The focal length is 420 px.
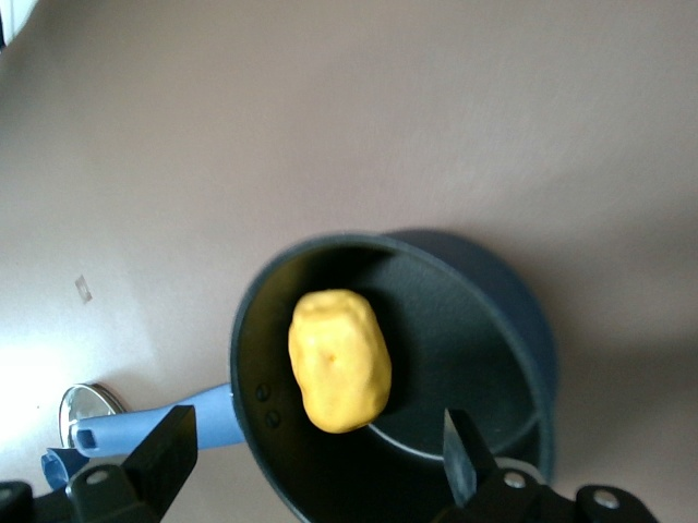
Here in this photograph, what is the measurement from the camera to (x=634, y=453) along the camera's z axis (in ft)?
0.72

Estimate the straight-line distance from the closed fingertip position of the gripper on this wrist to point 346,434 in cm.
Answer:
12.9

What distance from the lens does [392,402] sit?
28.3 cm

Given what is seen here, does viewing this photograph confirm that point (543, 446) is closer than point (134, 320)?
Yes

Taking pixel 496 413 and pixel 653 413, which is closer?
pixel 653 413

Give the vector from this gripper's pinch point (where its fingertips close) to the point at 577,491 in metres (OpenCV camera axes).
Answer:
(0.065, -0.005, -0.064)

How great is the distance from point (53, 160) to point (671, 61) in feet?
1.86

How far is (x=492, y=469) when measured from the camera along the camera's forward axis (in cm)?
11.2

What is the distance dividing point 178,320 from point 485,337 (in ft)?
0.96

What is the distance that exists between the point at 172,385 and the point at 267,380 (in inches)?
8.93

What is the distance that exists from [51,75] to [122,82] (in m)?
0.13

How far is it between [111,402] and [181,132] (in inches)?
13.03

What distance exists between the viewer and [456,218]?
0.821 ft

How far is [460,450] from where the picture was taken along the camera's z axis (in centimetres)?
12.3

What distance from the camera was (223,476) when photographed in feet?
1.34

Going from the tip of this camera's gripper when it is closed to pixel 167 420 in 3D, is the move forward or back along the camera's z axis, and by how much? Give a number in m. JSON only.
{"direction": "back", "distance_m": 0.029}

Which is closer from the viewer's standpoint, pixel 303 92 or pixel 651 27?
pixel 651 27

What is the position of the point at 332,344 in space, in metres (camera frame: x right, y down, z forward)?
(-0.011, 0.047, 0.245)

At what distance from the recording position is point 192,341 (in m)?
0.40

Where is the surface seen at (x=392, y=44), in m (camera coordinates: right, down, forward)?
(0.024, -0.133, 0.253)

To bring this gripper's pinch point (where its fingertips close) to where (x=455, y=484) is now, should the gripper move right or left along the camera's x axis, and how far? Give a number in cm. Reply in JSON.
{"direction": "right", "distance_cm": 4.3}

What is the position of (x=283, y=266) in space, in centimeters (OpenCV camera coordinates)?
(-3.5, 0.2, 21.5)

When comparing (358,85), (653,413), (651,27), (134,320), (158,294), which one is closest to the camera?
(651,27)

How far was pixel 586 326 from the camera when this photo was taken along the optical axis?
0.730 feet

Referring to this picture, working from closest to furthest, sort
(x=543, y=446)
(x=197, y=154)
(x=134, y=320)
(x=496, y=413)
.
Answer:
(x=543, y=446)
(x=496, y=413)
(x=197, y=154)
(x=134, y=320)

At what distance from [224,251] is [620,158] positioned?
287 millimetres

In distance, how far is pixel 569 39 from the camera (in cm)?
20.6
